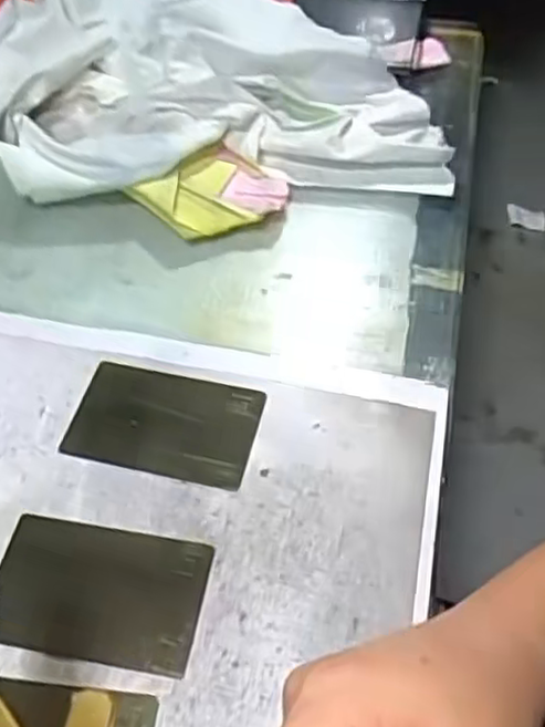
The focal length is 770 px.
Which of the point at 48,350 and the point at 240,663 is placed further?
the point at 48,350

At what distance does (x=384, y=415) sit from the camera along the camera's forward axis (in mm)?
356

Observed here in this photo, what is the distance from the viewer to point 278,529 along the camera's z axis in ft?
1.062

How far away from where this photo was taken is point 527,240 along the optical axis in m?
1.534

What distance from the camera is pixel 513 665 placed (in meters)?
0.232

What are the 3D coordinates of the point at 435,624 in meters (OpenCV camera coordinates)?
(0.053, 0.086, 0.257)

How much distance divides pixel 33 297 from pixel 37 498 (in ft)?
0.408

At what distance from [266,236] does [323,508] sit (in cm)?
17.4

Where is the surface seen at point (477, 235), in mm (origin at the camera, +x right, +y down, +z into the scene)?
(405, -255, 1527)

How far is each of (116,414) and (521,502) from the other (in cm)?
91.6

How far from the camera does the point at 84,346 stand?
388 millimetres

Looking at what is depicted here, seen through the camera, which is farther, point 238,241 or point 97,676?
point 238,241

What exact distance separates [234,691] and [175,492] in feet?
0.281

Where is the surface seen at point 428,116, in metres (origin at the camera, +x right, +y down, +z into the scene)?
(0.098, -0.155, 0.481)

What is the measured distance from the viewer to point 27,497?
1.105ft

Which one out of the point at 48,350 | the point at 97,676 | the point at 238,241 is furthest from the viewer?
the point at 238,241

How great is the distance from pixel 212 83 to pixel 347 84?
0.090 meters

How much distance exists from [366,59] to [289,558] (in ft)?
1.117

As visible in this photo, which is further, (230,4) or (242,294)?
(230,4)

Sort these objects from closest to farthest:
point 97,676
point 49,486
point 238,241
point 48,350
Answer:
point 97,676 → point 49,486 → point 48,350 → point 238,241

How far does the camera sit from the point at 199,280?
421 mm

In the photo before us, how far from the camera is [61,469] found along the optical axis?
1.131ft

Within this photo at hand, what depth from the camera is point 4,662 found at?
11.60 inches
